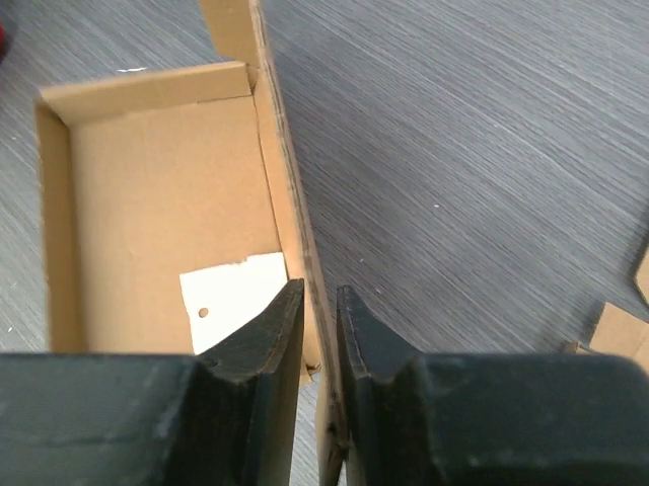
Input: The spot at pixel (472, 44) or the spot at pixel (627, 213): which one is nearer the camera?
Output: The spot at pixel (627, 213) is in front.
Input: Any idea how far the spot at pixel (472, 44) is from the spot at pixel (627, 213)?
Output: My estimate is 14.4 cm.
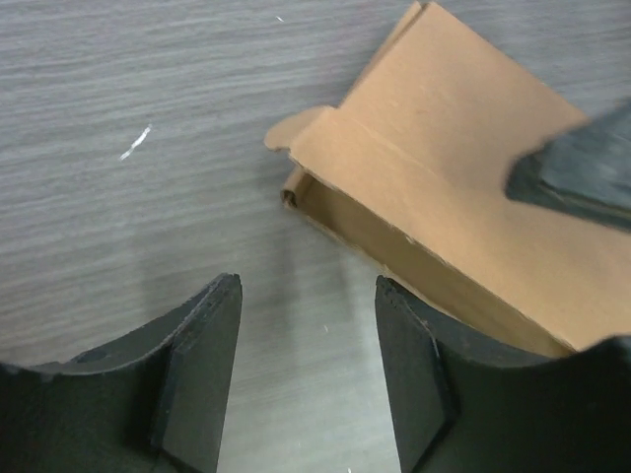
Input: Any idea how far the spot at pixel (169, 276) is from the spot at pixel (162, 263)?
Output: My estimate is 0.8 cm.
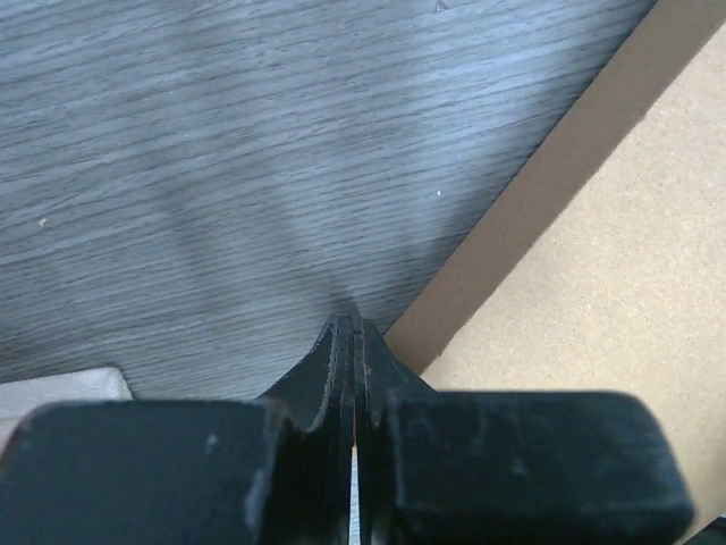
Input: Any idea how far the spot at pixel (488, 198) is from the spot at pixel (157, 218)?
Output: My estimate is 10.4 cm.
